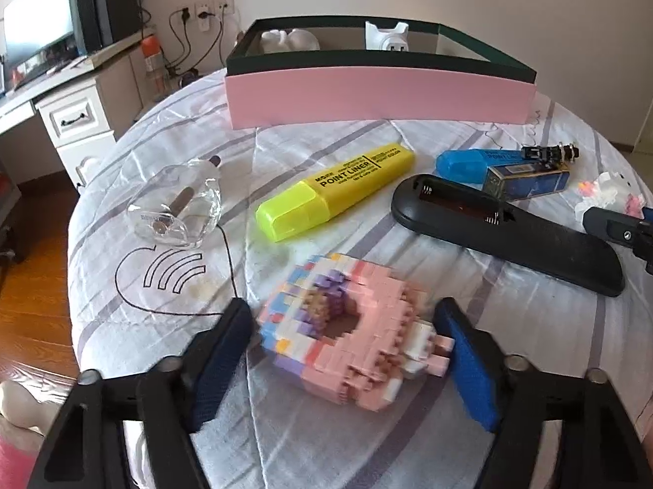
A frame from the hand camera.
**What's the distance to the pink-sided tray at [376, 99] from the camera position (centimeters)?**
I'd say 22.8 centimeters.

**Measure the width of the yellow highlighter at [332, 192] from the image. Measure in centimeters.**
Close to 2.5 centimeters.

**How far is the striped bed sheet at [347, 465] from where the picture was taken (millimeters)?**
It's about 75 millimeters away.

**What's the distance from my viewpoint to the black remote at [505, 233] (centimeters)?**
Depth: 13.5 centimeters.

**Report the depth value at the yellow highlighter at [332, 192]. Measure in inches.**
The yellow highlighter at [332, 192] sits about 6.0 inches away.

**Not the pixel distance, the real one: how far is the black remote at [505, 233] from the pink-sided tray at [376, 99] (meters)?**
I'd say 0.148 meters.

